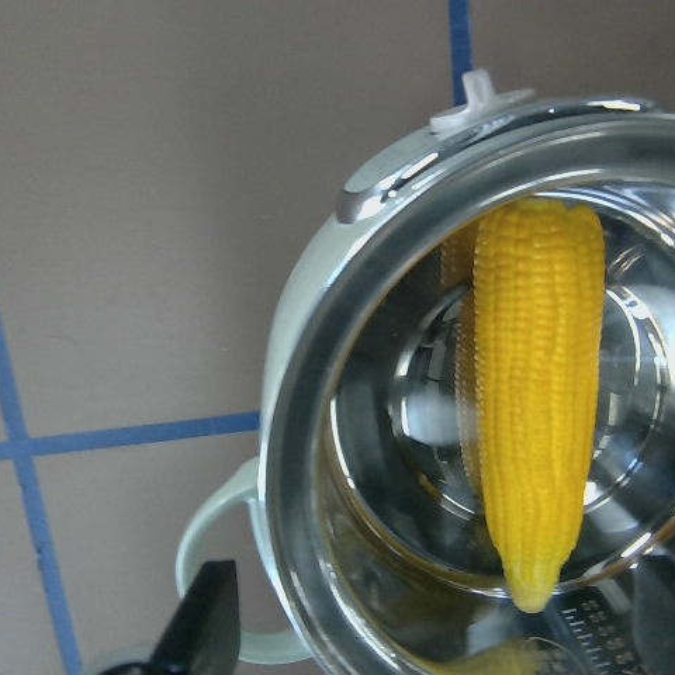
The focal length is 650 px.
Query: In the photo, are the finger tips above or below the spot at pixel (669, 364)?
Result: below
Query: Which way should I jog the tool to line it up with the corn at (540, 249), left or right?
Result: right
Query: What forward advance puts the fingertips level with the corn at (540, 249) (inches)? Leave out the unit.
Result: 3.3
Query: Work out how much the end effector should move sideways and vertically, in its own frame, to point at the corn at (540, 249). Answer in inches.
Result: right: 1.8, then up: 3.2
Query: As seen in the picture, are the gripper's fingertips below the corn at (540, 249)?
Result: yes
